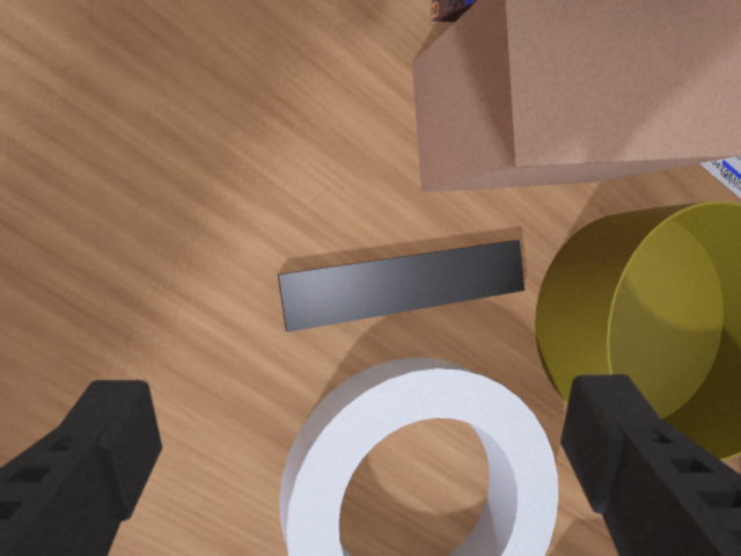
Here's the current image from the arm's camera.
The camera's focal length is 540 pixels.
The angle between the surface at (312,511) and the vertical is 90°.
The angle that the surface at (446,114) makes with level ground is 90°.
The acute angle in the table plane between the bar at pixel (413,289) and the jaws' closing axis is 7°.
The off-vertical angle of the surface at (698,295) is 90°.
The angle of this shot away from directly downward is 16°.
